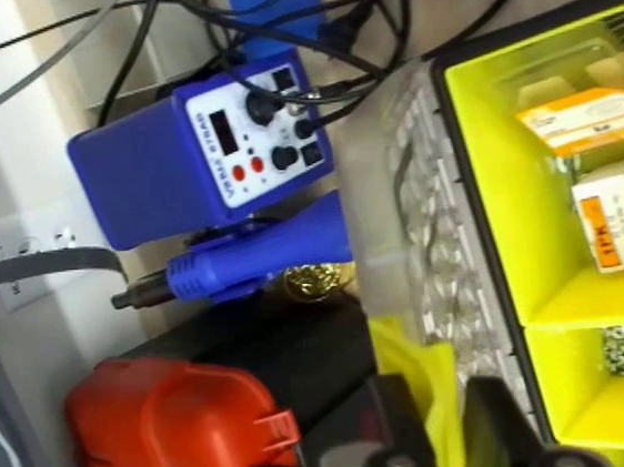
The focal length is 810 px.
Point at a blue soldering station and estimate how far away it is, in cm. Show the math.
Position in the image: (207, 155)
Endpoints: (180, 88), (243, 294)
Span in the image = √((243 − 180)² + (294 − 88)²) = 215 px
Physical span ≈ 16.0 cm
Distance = focal length × physical span / span in the image = 810 × 16.0 / 215 = 60.3 cm
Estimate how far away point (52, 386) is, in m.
0.743
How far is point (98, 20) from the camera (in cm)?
62.6
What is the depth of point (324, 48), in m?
0.584
